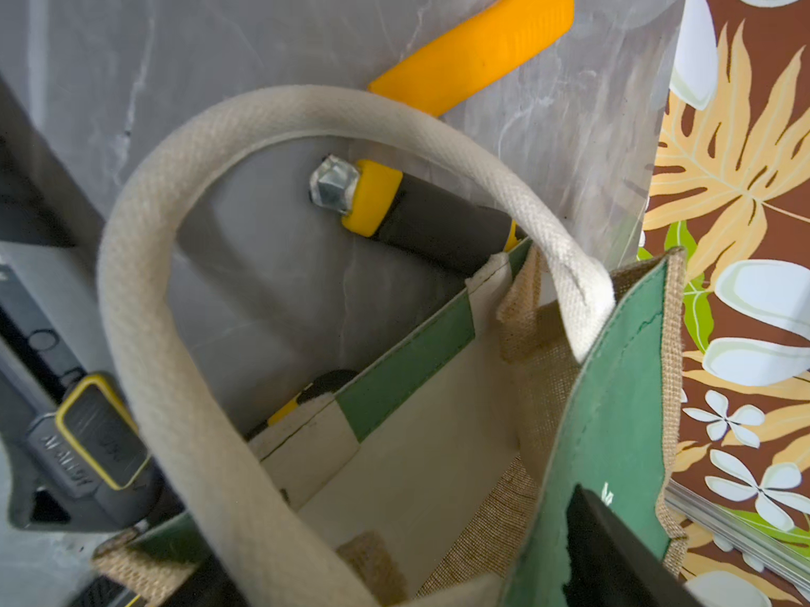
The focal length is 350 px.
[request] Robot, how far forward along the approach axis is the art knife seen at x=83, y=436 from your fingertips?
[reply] 0.8 cm
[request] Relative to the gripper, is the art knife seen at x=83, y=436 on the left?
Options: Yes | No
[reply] Yes
